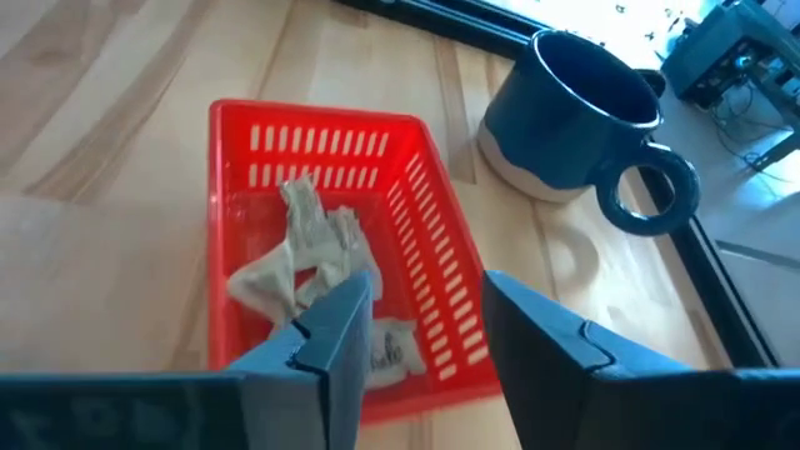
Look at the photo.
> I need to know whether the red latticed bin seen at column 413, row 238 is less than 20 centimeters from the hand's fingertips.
yes
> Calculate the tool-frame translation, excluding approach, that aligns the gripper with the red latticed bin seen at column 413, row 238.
0.2 centimeters left, then 3.2 centimeters down
